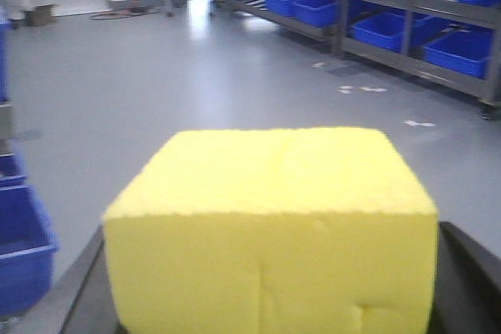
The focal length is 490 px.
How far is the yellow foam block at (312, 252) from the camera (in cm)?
7.9
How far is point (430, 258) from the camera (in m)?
0.079
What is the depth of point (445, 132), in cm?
242.2
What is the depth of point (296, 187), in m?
0.082
